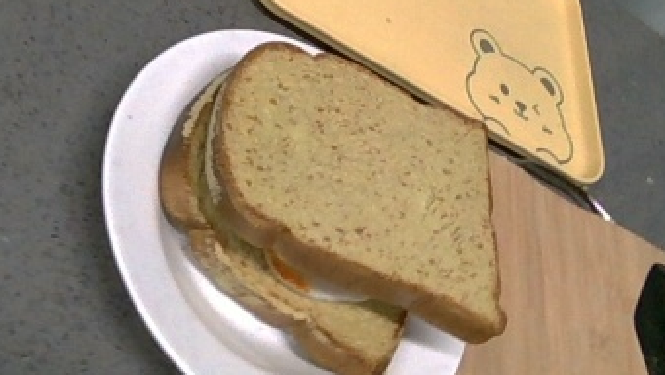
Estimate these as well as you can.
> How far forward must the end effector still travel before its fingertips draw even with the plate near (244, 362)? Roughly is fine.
15 centimeters
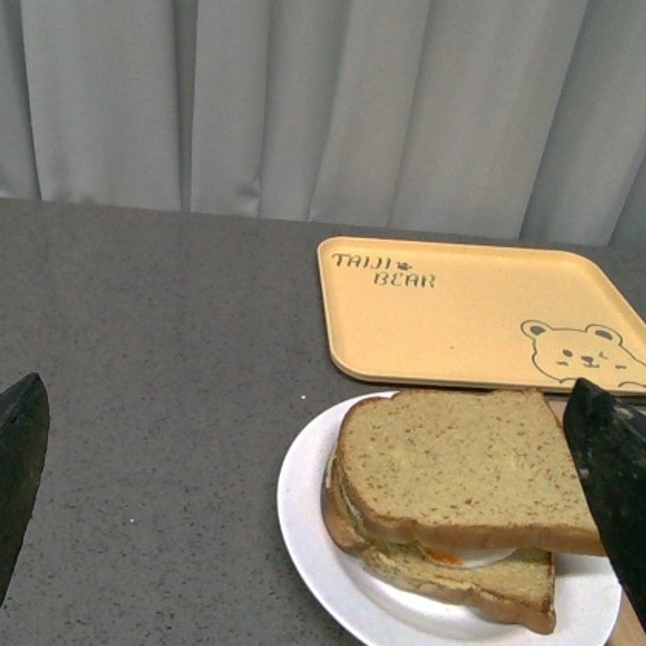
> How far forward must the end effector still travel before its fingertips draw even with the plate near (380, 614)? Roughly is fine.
11 centimeters
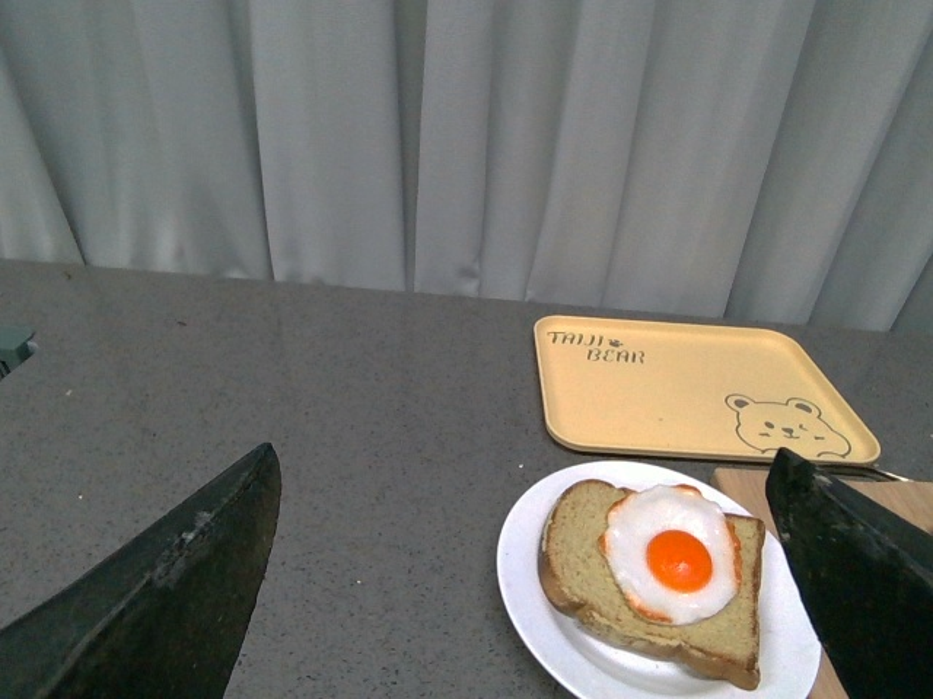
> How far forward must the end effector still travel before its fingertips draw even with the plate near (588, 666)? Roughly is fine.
12 centimeters
